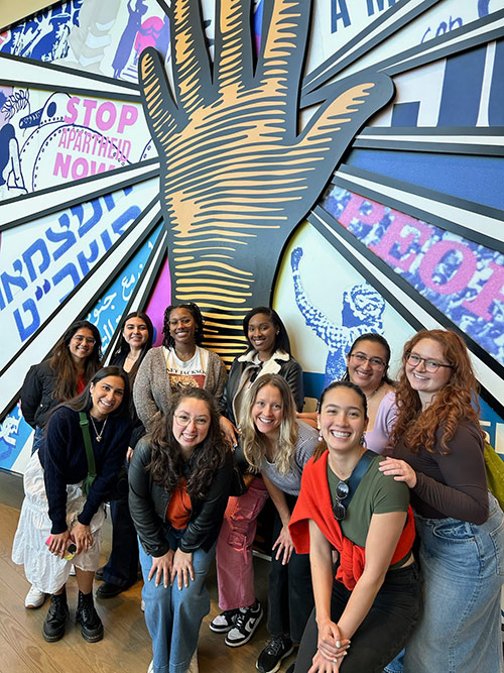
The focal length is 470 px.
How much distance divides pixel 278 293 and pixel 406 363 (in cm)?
131

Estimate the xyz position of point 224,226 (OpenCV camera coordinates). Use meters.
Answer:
(-0.17, -0.68, 2.90)

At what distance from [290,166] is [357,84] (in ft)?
1.71

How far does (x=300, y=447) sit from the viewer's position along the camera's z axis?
6.11 feet

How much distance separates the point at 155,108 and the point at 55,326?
1852 mm

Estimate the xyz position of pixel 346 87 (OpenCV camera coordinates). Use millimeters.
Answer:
(485, -1282, 2404)

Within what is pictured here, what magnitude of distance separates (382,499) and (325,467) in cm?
22

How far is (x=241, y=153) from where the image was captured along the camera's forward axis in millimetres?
2814

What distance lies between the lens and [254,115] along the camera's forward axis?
2740mm

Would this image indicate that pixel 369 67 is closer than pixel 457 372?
No

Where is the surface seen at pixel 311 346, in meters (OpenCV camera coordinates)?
(0.33, 0.06, 2.58)

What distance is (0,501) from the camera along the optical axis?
11.4 ft

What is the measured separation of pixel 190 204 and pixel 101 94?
1.31m

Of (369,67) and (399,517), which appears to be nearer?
(399,517)

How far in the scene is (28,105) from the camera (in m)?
4.04

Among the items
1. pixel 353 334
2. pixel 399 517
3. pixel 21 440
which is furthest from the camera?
pixel 21 440

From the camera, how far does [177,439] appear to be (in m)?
1.78

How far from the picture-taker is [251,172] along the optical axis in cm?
277

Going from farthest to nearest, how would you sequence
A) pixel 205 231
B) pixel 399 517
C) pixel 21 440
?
pixel 21 440 > pixel 205 231 > pixel 399 517

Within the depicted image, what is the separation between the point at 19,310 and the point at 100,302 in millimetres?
989

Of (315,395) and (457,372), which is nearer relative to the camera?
(457,372)

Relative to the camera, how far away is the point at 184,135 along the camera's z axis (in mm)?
3061

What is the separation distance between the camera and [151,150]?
326 cm
